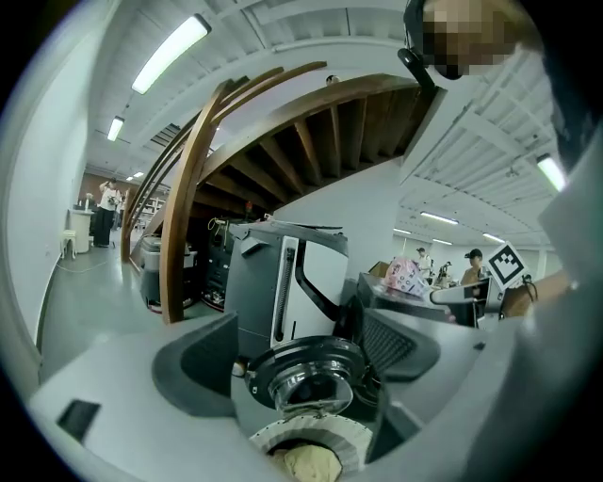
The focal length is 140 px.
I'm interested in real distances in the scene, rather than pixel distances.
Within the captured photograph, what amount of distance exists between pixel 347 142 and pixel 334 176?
0.561 meters

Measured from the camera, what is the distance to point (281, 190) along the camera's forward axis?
177.1 cm

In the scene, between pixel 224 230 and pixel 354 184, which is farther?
pixel 354 184

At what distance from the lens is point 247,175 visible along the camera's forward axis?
111.4 cm

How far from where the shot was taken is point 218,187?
109.7 centimetres

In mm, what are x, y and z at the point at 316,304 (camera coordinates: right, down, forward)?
(70, 307, 667)

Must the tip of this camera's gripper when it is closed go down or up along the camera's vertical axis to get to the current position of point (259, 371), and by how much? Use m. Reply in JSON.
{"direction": "down", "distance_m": 0.379}

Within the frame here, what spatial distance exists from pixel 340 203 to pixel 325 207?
0.689ft

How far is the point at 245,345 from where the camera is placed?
67.8 centimetres

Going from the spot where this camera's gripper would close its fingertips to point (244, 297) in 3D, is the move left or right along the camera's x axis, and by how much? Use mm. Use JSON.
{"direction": "left", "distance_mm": 308}

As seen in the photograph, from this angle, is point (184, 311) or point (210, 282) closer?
point (184, 311)

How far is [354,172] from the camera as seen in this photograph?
5.781 ft

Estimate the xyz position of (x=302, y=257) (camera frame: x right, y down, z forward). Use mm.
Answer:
(5, 70, 666)

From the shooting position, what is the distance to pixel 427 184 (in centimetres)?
211.5

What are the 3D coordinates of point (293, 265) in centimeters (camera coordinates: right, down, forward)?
(-4.0, 11.0, 66.4)

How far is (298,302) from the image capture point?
26.06 inches

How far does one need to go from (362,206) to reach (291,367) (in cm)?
186.7

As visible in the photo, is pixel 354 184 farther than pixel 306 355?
Yes

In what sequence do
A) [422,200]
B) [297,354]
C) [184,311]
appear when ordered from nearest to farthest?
[297,354] < [184,311] < [422,200]

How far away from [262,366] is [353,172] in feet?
6.995

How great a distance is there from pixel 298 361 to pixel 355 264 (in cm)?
162.0

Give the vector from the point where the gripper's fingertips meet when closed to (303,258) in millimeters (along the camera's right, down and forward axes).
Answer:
(1, 21, 556)

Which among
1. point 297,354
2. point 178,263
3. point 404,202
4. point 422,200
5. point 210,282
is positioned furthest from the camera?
point 404,202

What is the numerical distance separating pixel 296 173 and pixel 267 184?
372mm

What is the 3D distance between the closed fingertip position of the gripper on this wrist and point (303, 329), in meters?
0.676

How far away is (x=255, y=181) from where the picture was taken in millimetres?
1245

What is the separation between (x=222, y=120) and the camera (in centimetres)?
94.4
